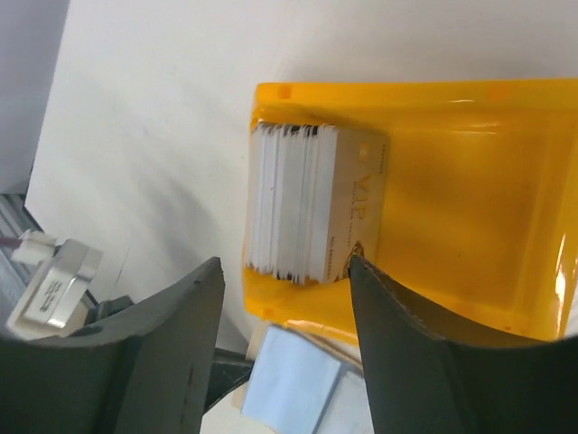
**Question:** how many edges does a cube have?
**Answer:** a cube has twelve edges.

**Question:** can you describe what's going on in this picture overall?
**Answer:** a close view from a gripper shows its two dark fingers over a shallow yellow-orange tray. a row of thin white items is packed together at one end of the tray, next to a tan panel with lettering on it, and the rest of the tray looks empty. some pale blue and white objects and a dark and white gadget sit near the bottom and left.

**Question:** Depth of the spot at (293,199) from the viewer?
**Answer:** 19.7cm.

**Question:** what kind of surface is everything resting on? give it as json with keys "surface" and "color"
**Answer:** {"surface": "smooth flat surface, likely a tabletop", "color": "white or pale grey"}

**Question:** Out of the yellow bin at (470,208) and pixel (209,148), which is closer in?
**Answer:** The yellow bin at (470,208).

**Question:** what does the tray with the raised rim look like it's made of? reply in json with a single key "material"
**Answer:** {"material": "plastic"}

